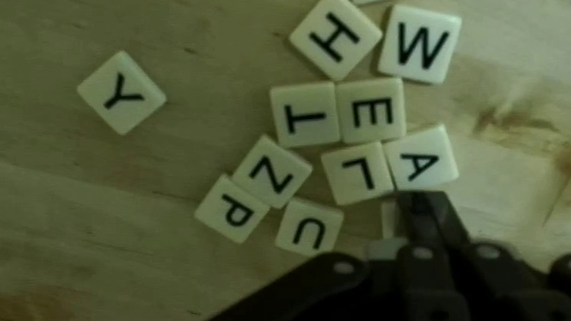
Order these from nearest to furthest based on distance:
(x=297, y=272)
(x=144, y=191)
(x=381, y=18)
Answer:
(x=297, y=272)
(x=381, y=18)
(x=144, y=191)

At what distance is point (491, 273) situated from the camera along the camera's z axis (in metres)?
0.12

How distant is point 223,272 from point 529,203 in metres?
0.10

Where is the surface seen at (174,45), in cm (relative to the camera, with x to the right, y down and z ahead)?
(-3.1, -3.2, 16.1)

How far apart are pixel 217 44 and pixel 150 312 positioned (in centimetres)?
10.4

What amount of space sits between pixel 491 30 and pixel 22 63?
5.23 inches

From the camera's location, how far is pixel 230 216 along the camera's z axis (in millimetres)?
181

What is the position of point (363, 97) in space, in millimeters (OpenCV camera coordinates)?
(22, -18, 158)

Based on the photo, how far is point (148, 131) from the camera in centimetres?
17.4

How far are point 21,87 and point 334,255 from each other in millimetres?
109

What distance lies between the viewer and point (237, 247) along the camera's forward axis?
191mm

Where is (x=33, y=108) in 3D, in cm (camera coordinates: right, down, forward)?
(-7.5, -1.5, 17.4)

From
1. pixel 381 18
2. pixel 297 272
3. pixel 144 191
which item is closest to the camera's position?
pixel 297 272

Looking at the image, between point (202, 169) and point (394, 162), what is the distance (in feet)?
0.20

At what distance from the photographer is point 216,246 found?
19.2cm

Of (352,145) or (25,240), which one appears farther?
(25,240)

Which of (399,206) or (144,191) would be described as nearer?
(399,206)

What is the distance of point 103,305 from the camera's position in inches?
8.18

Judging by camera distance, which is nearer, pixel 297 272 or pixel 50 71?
pixel 297 272

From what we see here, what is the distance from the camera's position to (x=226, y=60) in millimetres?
162

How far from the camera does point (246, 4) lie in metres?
0.15

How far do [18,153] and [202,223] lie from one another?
6.1 cm

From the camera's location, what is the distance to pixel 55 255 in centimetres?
19.9
